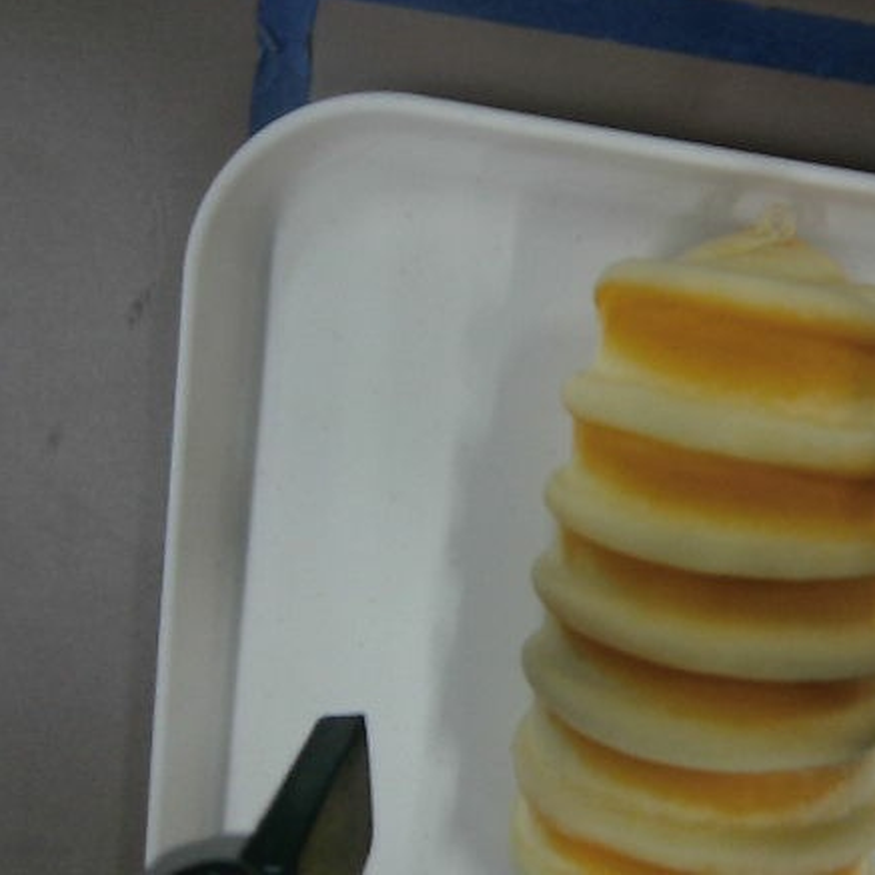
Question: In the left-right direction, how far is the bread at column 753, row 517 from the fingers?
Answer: right 14 mm

